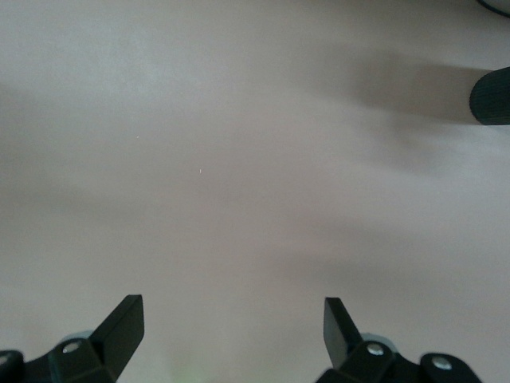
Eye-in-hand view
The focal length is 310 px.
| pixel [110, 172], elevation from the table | 0 cm |
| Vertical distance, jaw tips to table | 43 cm |
